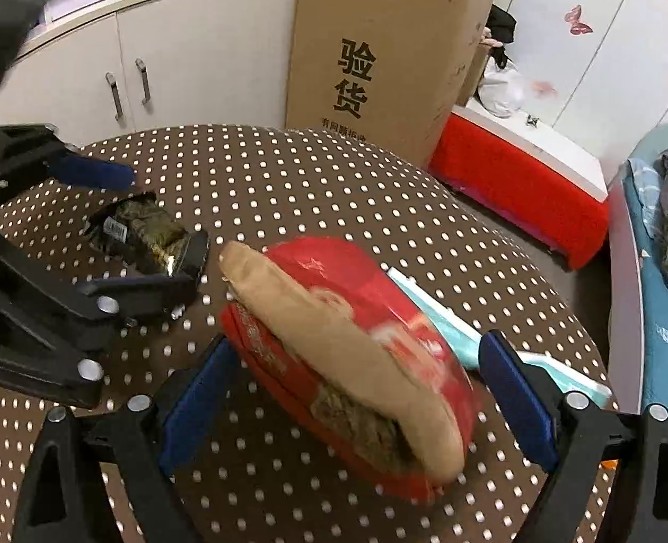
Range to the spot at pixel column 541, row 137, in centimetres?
approx. 97.7 centimetres

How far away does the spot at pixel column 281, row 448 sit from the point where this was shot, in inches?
approx. 4.7 inches

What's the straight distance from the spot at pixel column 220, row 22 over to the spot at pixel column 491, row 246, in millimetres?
approx. 730 millimetres

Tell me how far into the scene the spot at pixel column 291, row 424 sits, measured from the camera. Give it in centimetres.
approx. 12.7 centimetres

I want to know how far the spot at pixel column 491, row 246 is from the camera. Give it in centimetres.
approx. 19.5 centimetres

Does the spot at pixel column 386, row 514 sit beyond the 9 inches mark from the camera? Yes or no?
no

